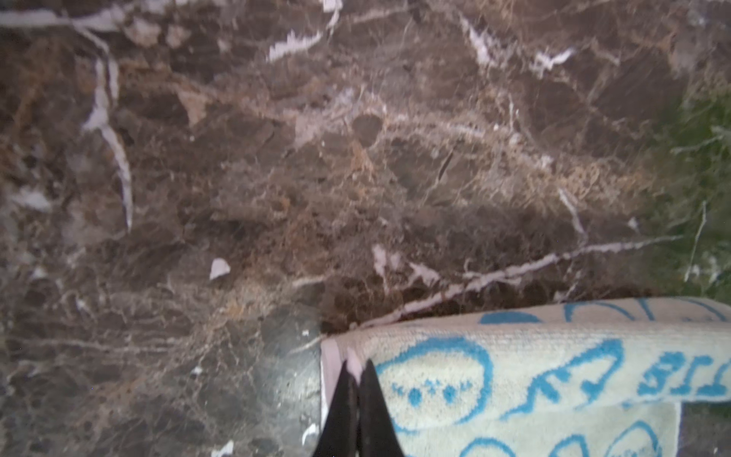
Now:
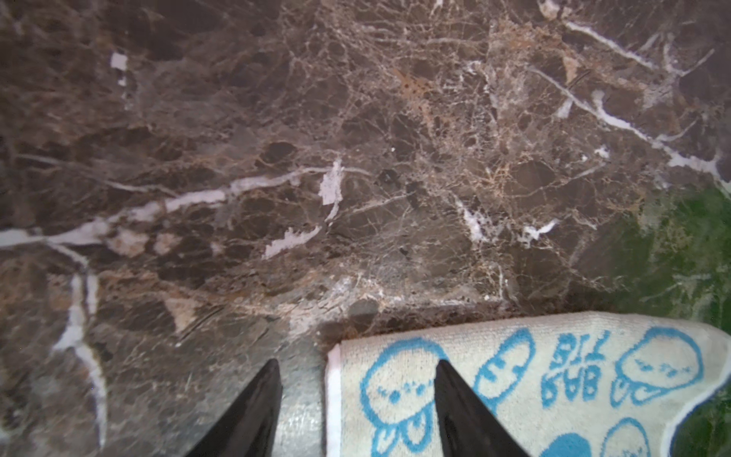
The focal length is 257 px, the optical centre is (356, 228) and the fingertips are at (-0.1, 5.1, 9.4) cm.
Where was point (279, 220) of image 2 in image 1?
[281, 23]
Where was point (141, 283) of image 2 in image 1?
[156, 73]
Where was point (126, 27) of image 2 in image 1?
out of view
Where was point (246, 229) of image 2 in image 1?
[250, 29]
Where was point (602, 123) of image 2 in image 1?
out of view
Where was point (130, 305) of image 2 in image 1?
[147, 94]
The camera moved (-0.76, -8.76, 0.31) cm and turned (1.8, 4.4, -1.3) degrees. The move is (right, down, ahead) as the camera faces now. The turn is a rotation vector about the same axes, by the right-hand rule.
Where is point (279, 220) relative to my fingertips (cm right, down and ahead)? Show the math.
In image 1: (281, 23)
Lens distortion: small
With the camera's turn undone = (281, 23) rotated by (-1.8, -4.4, 1.3) degrees = (266, 29)
Shift in y = 29 - 220 = -191 px
Pixels from centre = 29 - 228 = -199 px
Depth = (focal length · move down - pixels from centre · move ahead) / shift = (257 · (-8.76) - (-199) · 0.31) / (-191) = (-2251.32 - (-61.69)) / (-191) = -2189.63 / (-191) = 11.5 cm
Right of the camera = (x - centre x) · depth / focal length = (279 - 356) · 11.5 / 257 = -3.4 cm
Down from the camera = (y - centre y) · depth / focal length = (220 - 228) · 11.5 / 257 = -0.4 cm
Offset = (right, down, depth) - fingertips = (-3.4, -0.4, 11.5) - (-0.1, 5.1, 9.4) = (-3.3, -5.5, 2.1) cm
If I closed now, would that point be between the fingertips? no
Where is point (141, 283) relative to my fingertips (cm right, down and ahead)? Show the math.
In image 1: (156, 73)
Lens distortion: small
With the camera's turn undone = (156, 73) rotated by (-1.8, -4.4, 1.3) degrees = (130, 69)
Shift in y = 69 - 283 = -214 px
Pixels from centre = 69 - 228 = -159 px
Depth = (focal length · move down - pixels from centre · move ahead) / shift = (257 · (-8.76) - (-159) · 0.31) / (-214) = (-2251.32 - (-49.29)) / (-214) = -2202.03 / (-214) = 10.3 cm
Right of the camera = (x - centre x) · depth / focal length = (141 - 356) · 10.3 / 257 = -8.6 cm
Down from the camera = (y - centre y) · depth / focal length = (283 - 228) · 10.3 / 257 = 2.2 cm
Offset = (right, down, depth) - fingertips = (-8.6, 2.2, 10.3) - (-0.1, 5.1, 9.4) = (-8.5, -2.9, 0.9) cm
If I closed now, would that point be between the fingertips? no
